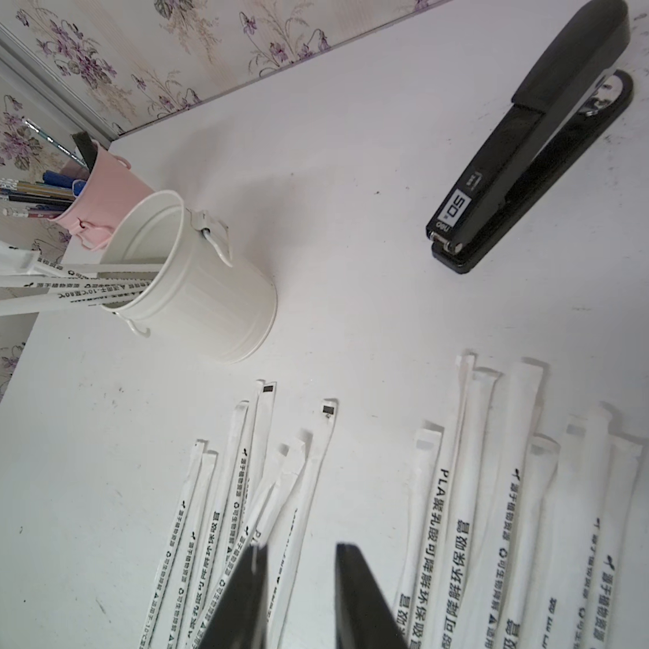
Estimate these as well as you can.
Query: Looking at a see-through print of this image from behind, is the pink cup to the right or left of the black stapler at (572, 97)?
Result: Right
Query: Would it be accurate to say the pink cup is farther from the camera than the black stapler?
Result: Yes
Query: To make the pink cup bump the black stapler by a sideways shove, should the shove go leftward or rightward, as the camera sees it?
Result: Rightward
